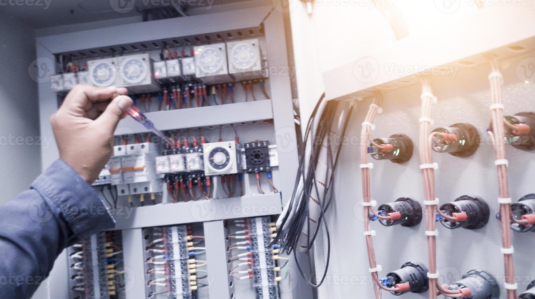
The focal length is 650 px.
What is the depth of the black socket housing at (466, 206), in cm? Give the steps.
Edge pixels: (439, 209), (489, 209)
True size: about 5.4 cm
Size in pixels = 489 - 439 = 50 px
Depth = focal length * true size / size in pixels = 650 * 5.4 / 50 = 70.2 cm
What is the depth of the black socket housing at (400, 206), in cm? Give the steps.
Edge pixels: (377, 209), (422, 211)
True size: about 5.5 cm
Size in pixels = sqrt((422 - 377)^2 + (211 - 209)^2) = 45 px
Depth = focal length * true size / size in pixels = 650 * 5.5 / 45 = 79.4 cm
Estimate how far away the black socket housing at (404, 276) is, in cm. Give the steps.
Edge pixels: (385, 285), (428, 285)
True size: about 5.2 cm
Size in pixels = 428 - 385 = 43 px
Depth = focal length * true size / size in pixels = 650 * 5.2 / 43 = 78.6 cm
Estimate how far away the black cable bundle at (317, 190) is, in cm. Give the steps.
Edge pixels: (324, 93), (297, 268)
True size: about 23.8 cm
Size in pixels = sqrt((324 - 297)^2 + (268 - 93)^2) = 177 px
Depth = focal length * true size / size in pixels = 650 * 23.8 / 177 = 87.4 cm
